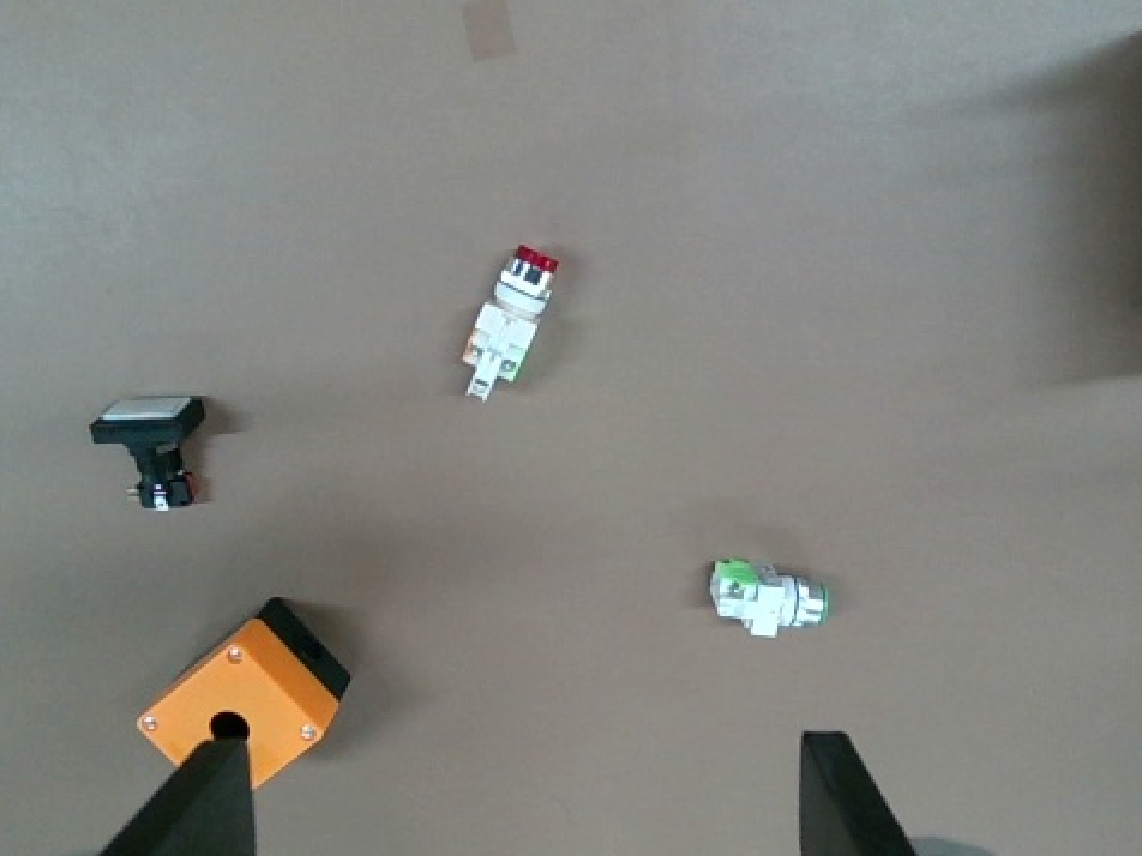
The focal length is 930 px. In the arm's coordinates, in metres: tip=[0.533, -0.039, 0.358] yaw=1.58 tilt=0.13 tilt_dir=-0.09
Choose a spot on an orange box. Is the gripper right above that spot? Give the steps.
Orange box: at (272, 689)
Going straight down, the gripper lands at: (580, 372)
Offset right in the image ≈ -0.166 m
Offset up in the image ≈ -0.157 m
Image right, in the arm's axes = (cos(yaw), sin(yaw)) = (cos(1.58), sin(1.58)) = (-0.009, 1.000)
Image up, in the arm's axes = (-sin(yaw), cos(yaw)) = (-1.000, -0.009)
Move = offset right × image right + offset up × image up = -0.166 × (-0.009, 1.000) + (-0.157) × (-1.000, -0.009) = (0.158, -0.165) m
Goal = tip + move = (0.533, -0.039) + (0.158, -0.165) = (0.691, -0.204) m
Distance to move = √(0.158² + (-0.165)²) = 0.228 m
Lined up (within 0.02 m)? 0.228 ≥ 0.02, so no
